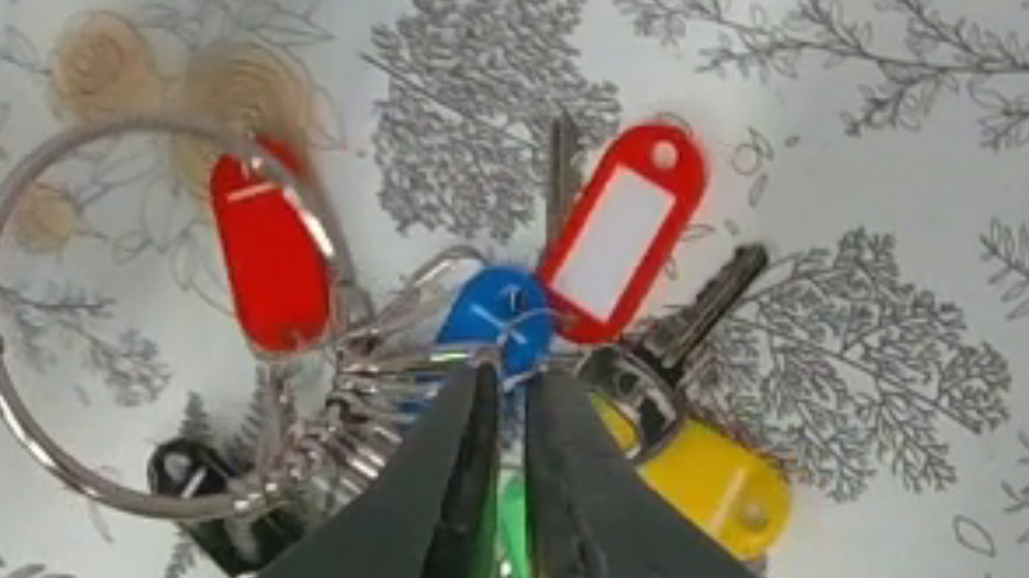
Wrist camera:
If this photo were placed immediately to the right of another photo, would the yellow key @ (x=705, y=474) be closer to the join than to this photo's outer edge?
No.
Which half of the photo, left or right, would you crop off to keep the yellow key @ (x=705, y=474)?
Left.
